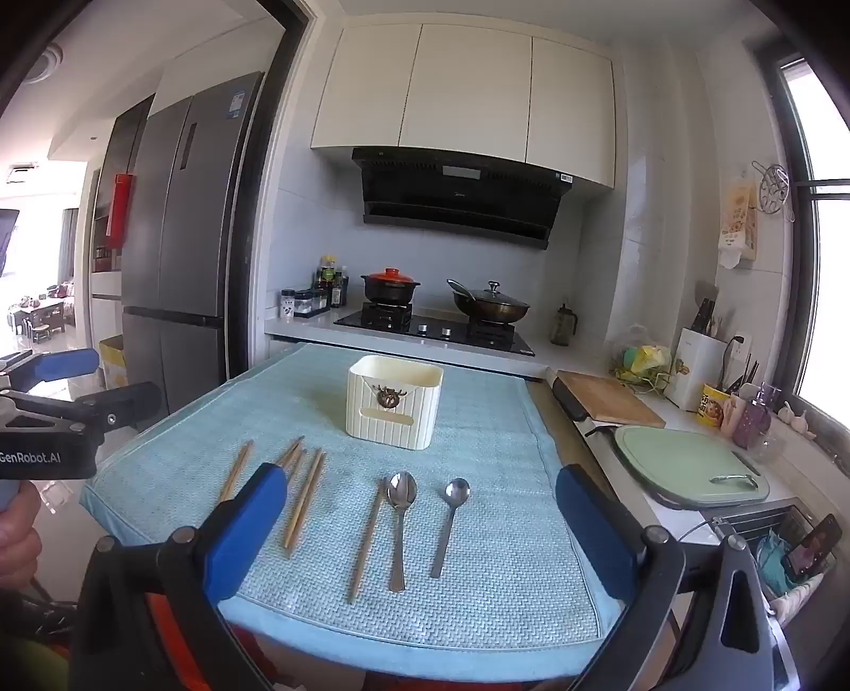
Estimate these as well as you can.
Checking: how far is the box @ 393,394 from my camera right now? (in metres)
About 0.552m from the camera.
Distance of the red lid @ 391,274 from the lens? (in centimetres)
Estimated at 131.6cm.
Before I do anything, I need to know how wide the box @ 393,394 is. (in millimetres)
160mm
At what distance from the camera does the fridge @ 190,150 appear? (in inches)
I'd say 35.6in.
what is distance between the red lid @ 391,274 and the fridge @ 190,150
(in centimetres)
roughly 111.0cm
